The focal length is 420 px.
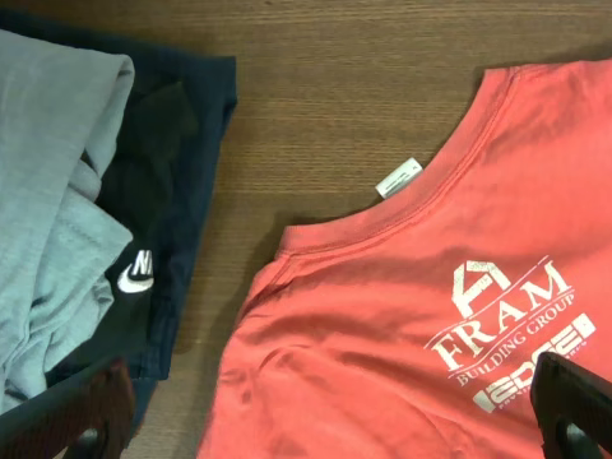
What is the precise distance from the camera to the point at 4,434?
0.211ft

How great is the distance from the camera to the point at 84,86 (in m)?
0.210

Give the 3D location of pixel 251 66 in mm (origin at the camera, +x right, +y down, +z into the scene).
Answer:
(-36, -111, 286)

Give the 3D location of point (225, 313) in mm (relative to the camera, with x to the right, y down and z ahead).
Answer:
(-54, 56, 283)

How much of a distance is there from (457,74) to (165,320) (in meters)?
0.250

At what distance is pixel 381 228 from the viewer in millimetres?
276

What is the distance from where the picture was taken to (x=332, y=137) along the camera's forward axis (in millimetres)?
282

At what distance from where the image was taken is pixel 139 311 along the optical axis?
0.246 meters

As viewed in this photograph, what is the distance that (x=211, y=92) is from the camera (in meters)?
0.249

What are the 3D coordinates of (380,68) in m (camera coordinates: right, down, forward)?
(0.052, -0.111, 0.281)

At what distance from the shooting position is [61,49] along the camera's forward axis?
0.213 m

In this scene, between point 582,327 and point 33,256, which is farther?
point 582,327

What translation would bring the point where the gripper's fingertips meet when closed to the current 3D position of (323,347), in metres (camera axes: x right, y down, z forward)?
(0.006, 0.044, 0.178)

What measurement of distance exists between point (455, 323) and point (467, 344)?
17mm

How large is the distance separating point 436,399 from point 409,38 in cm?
24.6

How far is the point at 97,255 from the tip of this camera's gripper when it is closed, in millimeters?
161

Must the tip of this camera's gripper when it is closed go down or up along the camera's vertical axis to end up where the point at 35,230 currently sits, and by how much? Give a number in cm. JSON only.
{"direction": "up", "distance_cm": 3.4}

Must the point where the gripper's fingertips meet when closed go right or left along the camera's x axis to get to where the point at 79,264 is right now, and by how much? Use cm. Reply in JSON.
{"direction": "left", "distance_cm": 11.7}

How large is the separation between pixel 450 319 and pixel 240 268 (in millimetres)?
146

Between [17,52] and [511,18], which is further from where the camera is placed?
[511,18]

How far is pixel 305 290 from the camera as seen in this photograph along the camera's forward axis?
27.4 cm

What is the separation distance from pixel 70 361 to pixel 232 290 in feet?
0.328

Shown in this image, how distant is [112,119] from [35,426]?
187 millimetres

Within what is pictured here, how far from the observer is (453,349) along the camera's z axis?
27.1cm
